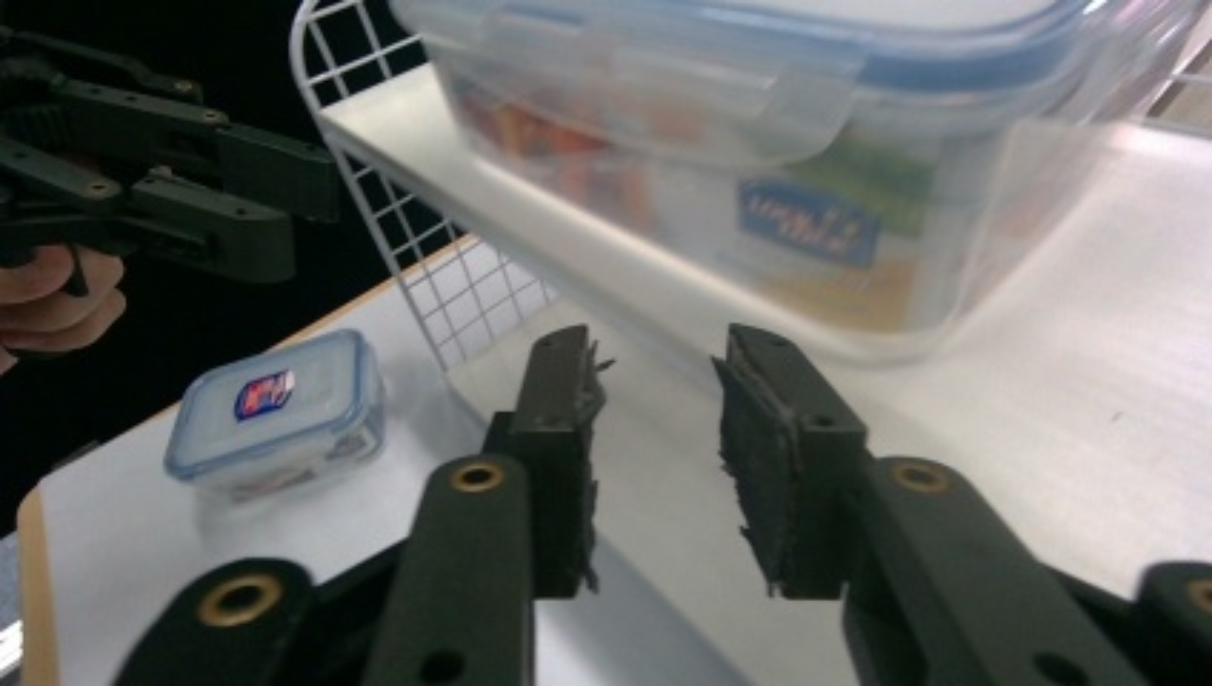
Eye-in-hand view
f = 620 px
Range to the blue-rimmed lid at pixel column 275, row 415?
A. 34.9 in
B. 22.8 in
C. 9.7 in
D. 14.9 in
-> D
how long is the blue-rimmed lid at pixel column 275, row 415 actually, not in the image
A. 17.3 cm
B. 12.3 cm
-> B
